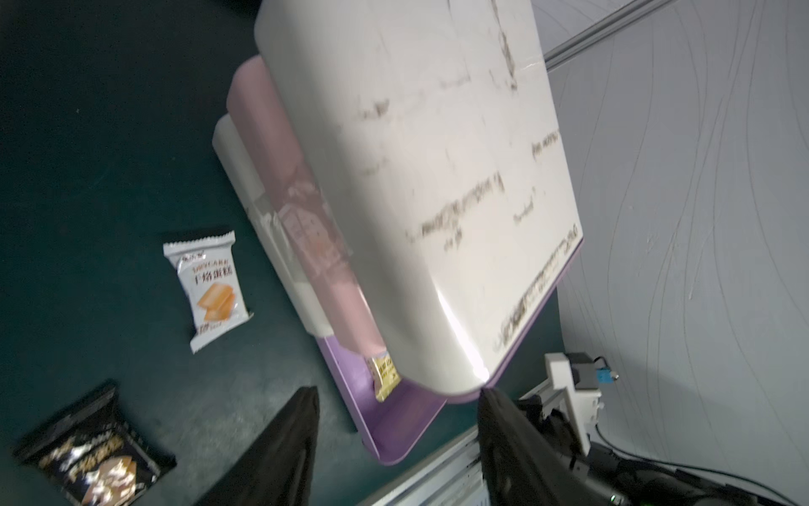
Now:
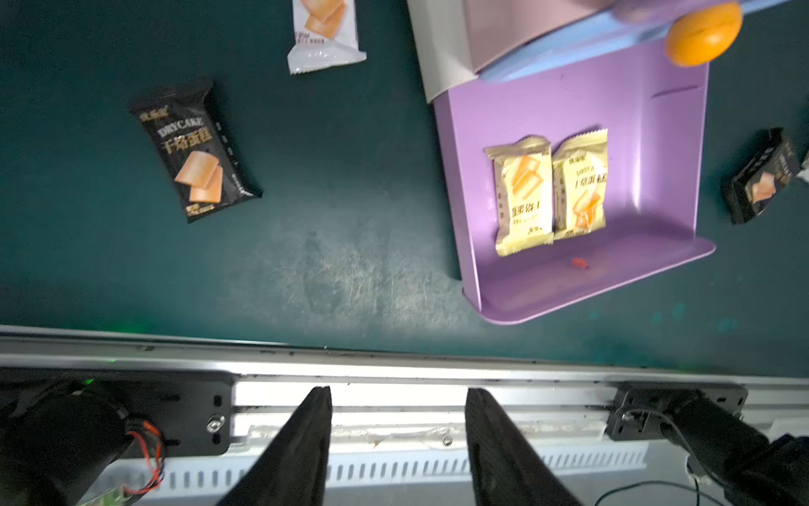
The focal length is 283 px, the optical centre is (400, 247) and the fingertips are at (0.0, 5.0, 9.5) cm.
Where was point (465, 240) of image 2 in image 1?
[352, 405]
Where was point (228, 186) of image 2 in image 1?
[144, 475]
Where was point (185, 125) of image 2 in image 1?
[92, 444]
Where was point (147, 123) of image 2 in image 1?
[47, 465]
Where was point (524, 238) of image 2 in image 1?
[391, 381]
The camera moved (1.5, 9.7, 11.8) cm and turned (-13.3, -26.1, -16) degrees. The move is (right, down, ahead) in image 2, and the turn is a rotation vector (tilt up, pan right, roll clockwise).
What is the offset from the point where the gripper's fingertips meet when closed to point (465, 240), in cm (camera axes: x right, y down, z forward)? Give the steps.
In image 1: (352, 405)
Lens distortion: small, but non-square pixels can throw off triangulation
Estimated depth ~ 21.6 cm
Right of the camera = (x - centre x) * depth / focal length = (465 - 400) * 21.6 / 283 = 5.0 cm
Down from the camera = (y - centre y) * depth / focal length = (240 - 247) * 21.6 / 283 = -0.5 cm
From the fingertips = (right, down, depth) - fingertips = (5.0, -0.5, 21.6) - (0.0, 5.0, 9.5) = (5.0, -5.5, 12.1) cm
Between the fingers? no
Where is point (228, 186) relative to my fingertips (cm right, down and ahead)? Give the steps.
In image 1: (144, 475)
Lens distortion: small, but non-square pixels can throw off triangulation
Estimated depth ~ 19.7 cm
Right of the camera ~ -12.0 cm
Down from the camera ~ -4.0 cm
From the fingertips = (right, down, depth) - fingertips = (-12.0, -4.0, 19.7) - (0.0, 5.0, 9.5) = (-12.0, -9.0, 10.2) cm
Between the fingers? no
